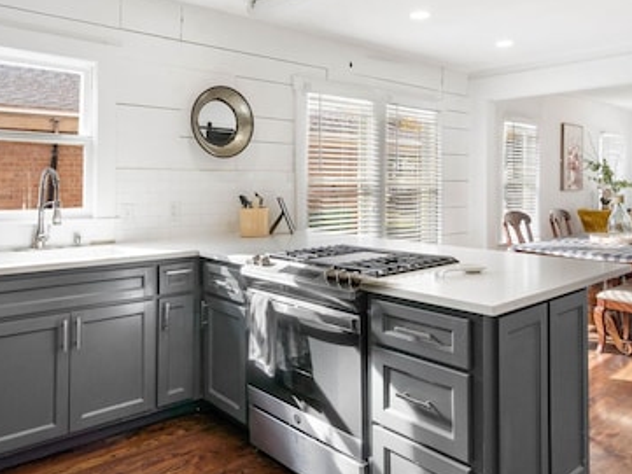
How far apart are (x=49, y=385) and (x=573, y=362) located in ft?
7.22

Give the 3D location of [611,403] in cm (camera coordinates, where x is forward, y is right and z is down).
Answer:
(323, 168, 94)

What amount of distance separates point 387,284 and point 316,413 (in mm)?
671

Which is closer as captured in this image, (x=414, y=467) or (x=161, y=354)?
(x=414, y=467)

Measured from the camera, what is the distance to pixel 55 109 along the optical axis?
3207mm

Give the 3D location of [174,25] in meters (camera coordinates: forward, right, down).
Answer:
(3.56, -0.93, -1.38)

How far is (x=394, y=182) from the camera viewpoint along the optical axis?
16.8ft

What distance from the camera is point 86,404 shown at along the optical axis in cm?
264

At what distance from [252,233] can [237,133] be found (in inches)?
28.3

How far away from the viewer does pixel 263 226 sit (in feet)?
12.7

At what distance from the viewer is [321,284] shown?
2168 millimetres

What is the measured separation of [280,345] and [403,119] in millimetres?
3305

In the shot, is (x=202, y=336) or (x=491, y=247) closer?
(x=202, y=336)

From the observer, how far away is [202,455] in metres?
2.64

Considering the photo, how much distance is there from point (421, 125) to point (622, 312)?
2.38 m

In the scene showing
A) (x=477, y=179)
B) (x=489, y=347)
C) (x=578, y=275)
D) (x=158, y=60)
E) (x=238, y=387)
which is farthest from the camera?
(x=477, y=179)

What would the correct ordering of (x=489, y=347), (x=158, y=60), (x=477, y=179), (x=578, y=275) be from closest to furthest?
(x=489, y=347) → (x=578, y=275) → (x=158, y=60) → (x=477, y=179)

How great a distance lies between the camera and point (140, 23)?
11.2 ft

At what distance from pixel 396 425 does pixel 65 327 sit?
1.54 m

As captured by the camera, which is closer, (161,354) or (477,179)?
(161,354)

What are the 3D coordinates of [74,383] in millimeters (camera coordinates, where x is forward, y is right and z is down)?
(2593, -1114, 674)

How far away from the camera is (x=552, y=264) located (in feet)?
7.94

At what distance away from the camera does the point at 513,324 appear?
178 cm
